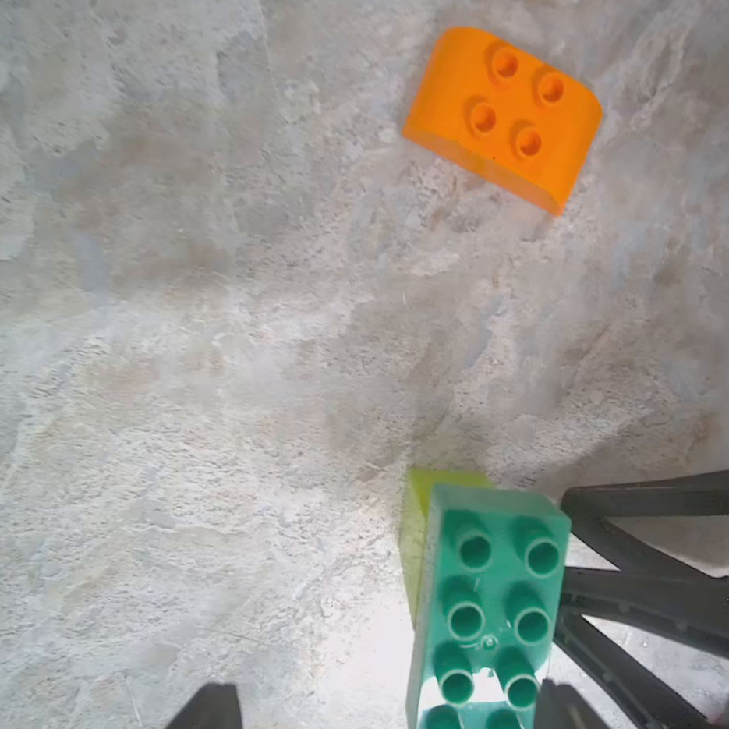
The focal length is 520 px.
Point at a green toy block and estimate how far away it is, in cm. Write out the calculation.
Position in the image: (497, 533)
Edges: (417, 619), (551, 638)
Size in pixels = √((551 - 417)² + (638 - 619)²) = 135 px
True size ≈ 3.3 cm
Distance from the camera = focal length · true size / size in pixels = 520 · 3.3 / 135 = 12.7 cm
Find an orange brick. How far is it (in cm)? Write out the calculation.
Position in the image: (507, 118)
Edges: (425, 74), (585, 156)
Size in pixels = √((585 - 425)² + (156 - 74)²) = 180 px
True size ≈ 5.7 cm
Distance from the camera = focal length · true size / size in pixels = 520 · 5.7 / 180 = 16.5 cm
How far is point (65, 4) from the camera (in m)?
0.163
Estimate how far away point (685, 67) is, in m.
0.178
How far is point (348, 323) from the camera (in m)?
0.187
